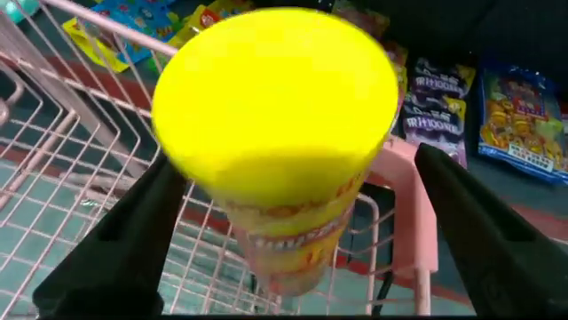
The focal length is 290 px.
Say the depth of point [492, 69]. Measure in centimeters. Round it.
Around 54 cm.
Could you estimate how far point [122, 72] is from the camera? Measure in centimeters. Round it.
Around 45 cm.
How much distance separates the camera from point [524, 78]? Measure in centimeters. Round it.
54 cm or so.
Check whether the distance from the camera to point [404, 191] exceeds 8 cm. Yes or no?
yes
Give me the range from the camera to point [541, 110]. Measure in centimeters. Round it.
Close to 51 cm.
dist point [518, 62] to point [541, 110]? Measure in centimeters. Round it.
About 11 cm apart.
